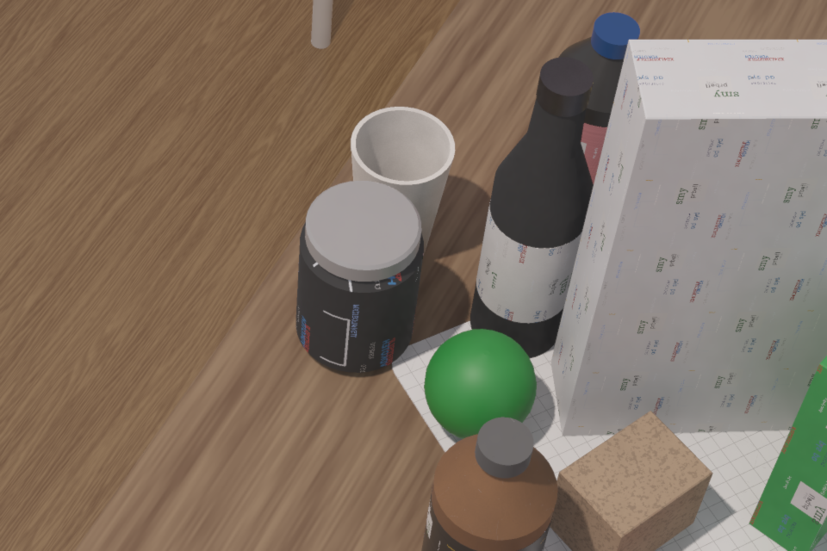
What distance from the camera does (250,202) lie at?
245.6 cm

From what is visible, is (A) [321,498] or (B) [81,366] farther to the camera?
(B) [81,366]

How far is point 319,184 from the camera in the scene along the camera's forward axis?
2486 mm

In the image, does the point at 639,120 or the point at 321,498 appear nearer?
the point at 639,120

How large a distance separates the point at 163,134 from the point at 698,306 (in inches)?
61.82

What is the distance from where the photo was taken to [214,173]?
2.48m

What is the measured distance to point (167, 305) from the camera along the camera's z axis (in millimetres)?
2341

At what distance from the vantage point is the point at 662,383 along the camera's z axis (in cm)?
110.8

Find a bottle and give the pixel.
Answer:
(492, 492)

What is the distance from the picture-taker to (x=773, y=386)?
1.12 metres

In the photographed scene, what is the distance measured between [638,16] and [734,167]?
18.06 inches

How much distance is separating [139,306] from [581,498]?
4.460ft

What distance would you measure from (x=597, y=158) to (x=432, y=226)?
0.12m

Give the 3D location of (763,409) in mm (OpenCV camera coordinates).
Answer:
(219, 84, 1141)

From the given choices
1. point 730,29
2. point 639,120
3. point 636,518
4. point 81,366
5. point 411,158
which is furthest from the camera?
point 81,366

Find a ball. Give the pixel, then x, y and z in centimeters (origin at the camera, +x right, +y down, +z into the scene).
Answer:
(479,381), at (3.9, 6.3, 108.9)

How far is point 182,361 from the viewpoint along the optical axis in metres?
2.29

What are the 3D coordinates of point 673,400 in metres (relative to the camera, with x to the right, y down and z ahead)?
(0.160, 0.077, 1.124)

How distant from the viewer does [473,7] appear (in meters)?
1.38
